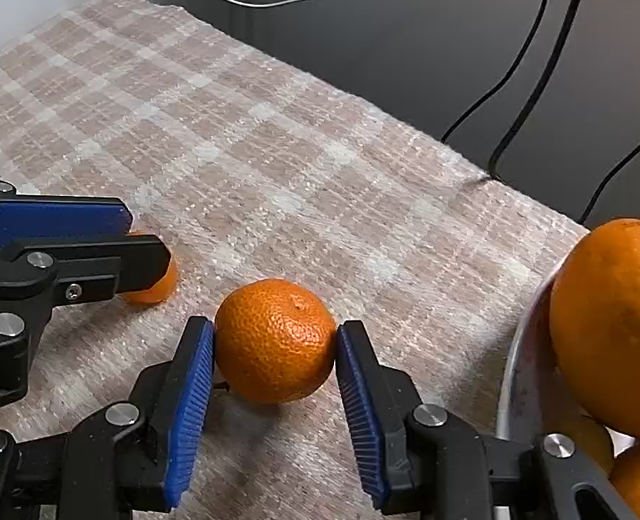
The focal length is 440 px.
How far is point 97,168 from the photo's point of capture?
0.604 ft

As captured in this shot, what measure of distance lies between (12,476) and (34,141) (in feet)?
0.628

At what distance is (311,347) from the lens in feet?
0.381

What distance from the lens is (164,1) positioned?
34.7cm

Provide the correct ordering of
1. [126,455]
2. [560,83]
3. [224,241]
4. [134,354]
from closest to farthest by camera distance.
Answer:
[126,455]
[134,354]
[224,241]
[560,83]

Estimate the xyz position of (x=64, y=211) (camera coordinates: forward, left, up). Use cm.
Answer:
(12.4, 8.2, 1.5)

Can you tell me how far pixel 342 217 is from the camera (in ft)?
0.603

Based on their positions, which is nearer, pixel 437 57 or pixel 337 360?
pixel 337 360

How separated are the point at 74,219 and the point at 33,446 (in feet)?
0.275

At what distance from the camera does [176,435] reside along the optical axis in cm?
7.5

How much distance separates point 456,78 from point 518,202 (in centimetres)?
17.5

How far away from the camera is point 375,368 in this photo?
0.100 meters

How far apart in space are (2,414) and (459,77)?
37.2 centimetres

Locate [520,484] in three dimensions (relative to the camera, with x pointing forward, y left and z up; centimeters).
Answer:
(7.0, -3.9, -4.3)

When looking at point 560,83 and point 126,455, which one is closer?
point 126,455

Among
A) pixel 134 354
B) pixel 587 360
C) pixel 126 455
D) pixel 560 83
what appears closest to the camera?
pixel 126 455

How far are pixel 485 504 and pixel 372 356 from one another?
50 millimetres

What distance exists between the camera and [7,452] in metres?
0.059

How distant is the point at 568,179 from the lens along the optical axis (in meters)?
0.322

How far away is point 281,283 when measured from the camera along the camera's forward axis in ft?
0.422

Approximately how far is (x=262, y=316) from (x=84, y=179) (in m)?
0.123

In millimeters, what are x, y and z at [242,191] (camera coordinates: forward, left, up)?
(185, 33, 29)

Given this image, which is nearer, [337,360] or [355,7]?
[337,360]
